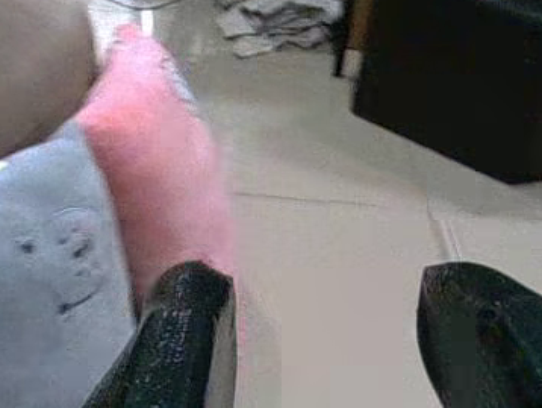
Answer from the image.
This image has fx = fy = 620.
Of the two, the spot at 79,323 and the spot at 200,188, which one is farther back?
the spot at 200,188
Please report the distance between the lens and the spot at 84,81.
roughly 608 millimetres
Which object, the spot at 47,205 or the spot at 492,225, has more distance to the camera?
the spot at 492,225
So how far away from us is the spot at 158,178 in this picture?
roughly 566 millimetres
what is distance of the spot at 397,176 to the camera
roughly 1054 millimetres
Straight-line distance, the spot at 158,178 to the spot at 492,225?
roughly 607 millimetres
